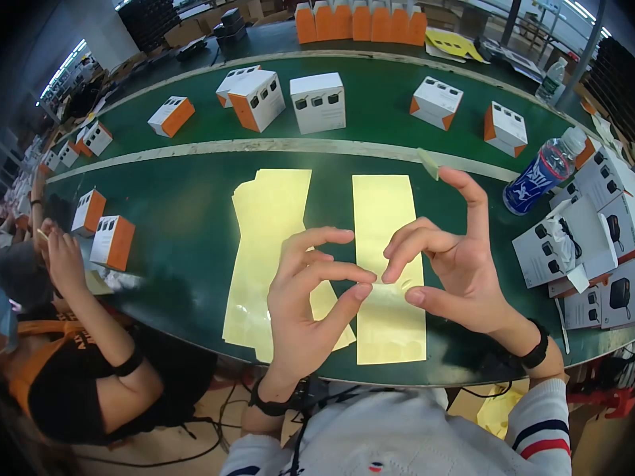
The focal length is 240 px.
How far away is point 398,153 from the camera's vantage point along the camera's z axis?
439 mm

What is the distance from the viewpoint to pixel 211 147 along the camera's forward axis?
1.646 feet

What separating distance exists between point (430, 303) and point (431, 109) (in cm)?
45.9

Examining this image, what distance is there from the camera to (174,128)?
54.7 cm

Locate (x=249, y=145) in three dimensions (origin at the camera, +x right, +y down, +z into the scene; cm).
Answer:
(-15.0, -19.9, 48.7)

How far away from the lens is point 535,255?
28.2cm

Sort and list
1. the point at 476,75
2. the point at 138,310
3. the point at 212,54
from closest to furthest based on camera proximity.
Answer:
the point at 138,310 < the point at 476,75 < the point at 212,54

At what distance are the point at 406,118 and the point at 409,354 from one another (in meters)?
0.511

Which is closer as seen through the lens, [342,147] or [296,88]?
[296,88]

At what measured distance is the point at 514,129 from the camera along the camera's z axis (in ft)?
1.246

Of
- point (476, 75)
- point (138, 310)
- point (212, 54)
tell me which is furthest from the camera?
point (212, 54)

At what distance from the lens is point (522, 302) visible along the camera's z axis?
315mm

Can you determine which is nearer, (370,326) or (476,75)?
(370,326)

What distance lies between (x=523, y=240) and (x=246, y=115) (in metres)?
0.599

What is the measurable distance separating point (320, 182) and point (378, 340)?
0.944ft

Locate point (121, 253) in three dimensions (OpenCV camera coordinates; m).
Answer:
(-0.436, 0.030, 0.407)

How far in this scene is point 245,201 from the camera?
0.438 metres

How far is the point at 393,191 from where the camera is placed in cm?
40.9

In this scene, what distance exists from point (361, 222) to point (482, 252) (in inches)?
9.87

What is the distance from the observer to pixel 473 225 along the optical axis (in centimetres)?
16.3

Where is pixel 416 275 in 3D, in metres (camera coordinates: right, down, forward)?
(0.152, 0.057, 0.350)

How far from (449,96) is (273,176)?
429 mm

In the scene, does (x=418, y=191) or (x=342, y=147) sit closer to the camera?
(x=418, y=191)
